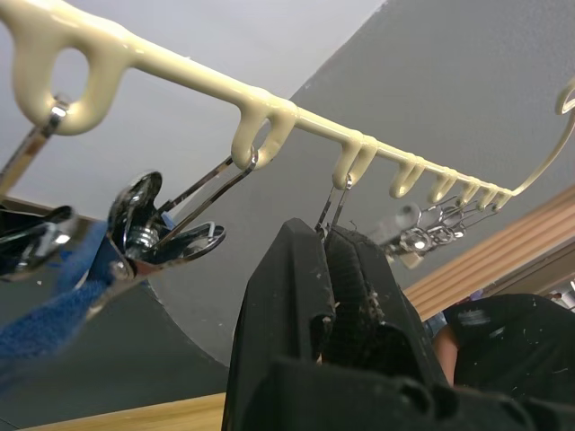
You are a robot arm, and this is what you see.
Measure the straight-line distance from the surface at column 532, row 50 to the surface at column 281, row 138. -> ~66.6 cm
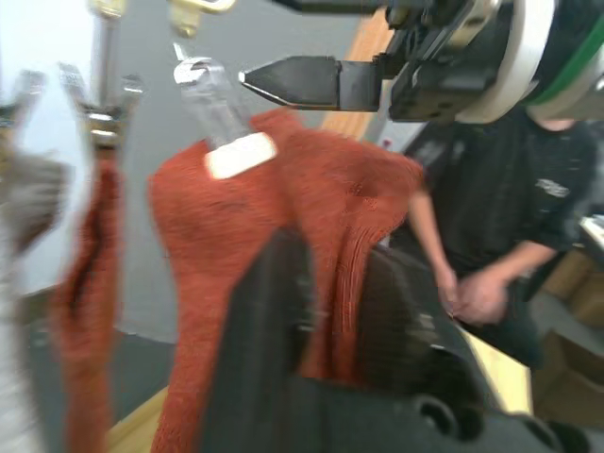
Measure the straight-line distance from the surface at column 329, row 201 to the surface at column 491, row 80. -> ~10.9 cm
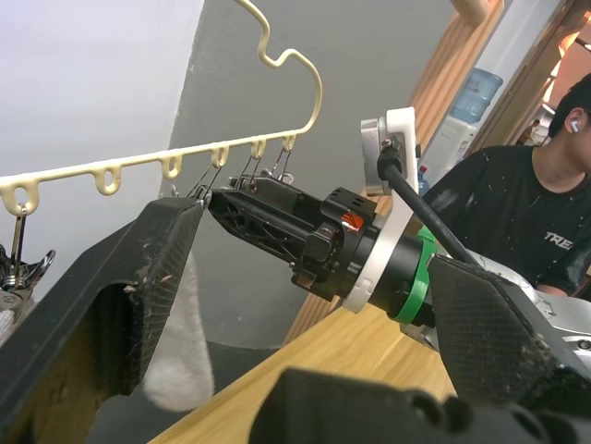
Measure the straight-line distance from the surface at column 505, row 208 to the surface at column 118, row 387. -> ~103.8 cm
